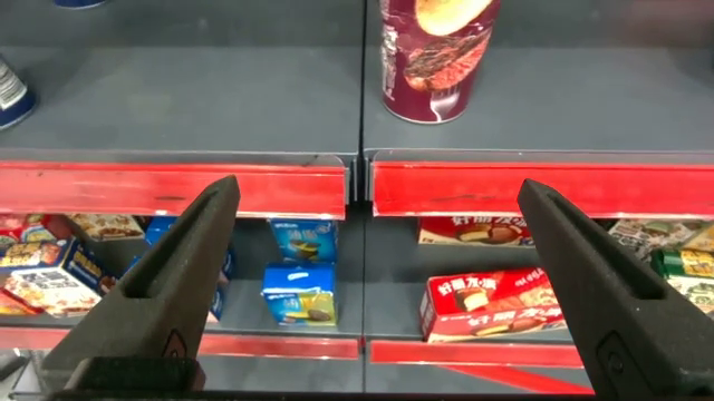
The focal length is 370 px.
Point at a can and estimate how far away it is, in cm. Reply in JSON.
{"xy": [437, 31], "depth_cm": 20.7}
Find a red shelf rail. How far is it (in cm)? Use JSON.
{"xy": [48, 187], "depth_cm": 26.8}
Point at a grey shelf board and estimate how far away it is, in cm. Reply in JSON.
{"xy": [186, 78], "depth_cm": 31.2}
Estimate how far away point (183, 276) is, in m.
0.083
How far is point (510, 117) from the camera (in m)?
0.265
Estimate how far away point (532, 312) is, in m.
0.481
